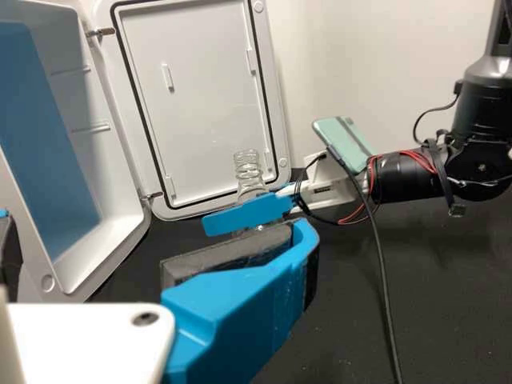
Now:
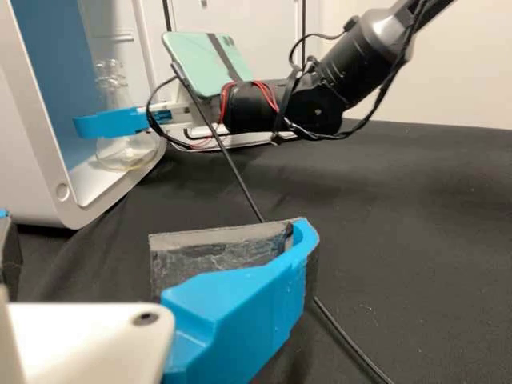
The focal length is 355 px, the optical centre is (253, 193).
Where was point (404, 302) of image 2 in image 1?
[382, 351]
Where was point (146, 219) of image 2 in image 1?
[132, 297]
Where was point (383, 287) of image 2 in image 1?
[361, 338]
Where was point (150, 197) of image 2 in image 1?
[136, 273]
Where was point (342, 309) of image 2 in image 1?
[323, 367]
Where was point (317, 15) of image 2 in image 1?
[275, 84]
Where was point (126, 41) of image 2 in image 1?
[103, 130]
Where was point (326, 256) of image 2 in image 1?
[306, 312]
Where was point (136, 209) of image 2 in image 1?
[122, 287]
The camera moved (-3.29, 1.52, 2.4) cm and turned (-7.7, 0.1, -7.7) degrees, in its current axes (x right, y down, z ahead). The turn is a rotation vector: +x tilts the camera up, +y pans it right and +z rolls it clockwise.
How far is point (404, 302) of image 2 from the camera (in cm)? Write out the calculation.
Same point in image 1: (382, 351)
Lens distortion: small
Without the rotation = (382, 351) rotated by (7.7, -0.1, 7.7) degrees = (357, 311)
Shift in x = 357 - 404 = -47 px
Pixels from centre = 357 - 253 = 104 px
Depth = (focal length × move right - pixels from centre × move ahead) / shift = (355 × (-3.29) - 104 × 2.4) / (-47) = (-1167.95 - 249.6) / (-47) = -1417.55 / (-47) = 30.2 cm
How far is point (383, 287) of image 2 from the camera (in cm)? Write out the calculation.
Same point in image 1: (361, 338)
Lens distortion: small
Without the rotation = (361, 338) rotated by (7.7, -0.1, 7.7) degrees = (339, 297)
Shift in x = 339 - 383 = -44 px
Pixels from centre = 339 - 253 = 86 px
Depth = (focal length × move right - pixels from centre × move ahead) / shift = (355 × (-3.29) - 86 × 2.4) / (-44) = (-1167.95 - 206.4) / (-44) = -1374.35 / (-44) = 31.2 cm
